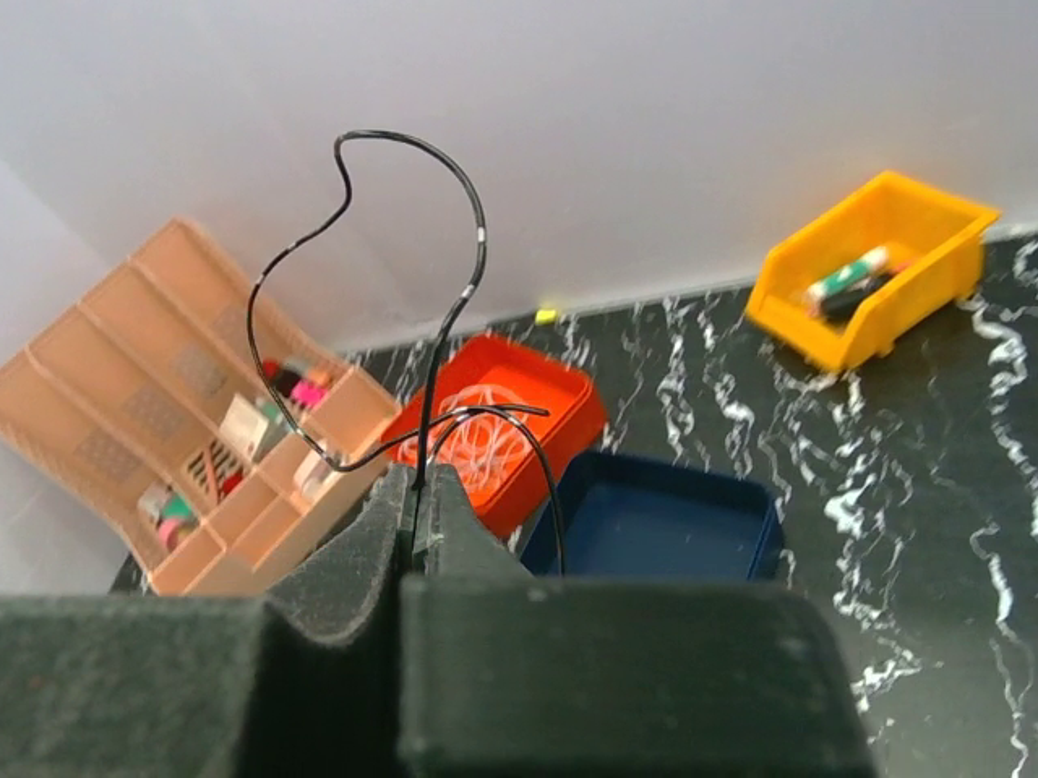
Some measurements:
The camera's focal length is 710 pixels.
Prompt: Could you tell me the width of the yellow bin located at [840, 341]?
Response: The estimated width of the yellow bin located at [840, 341] is 136 millimetres.

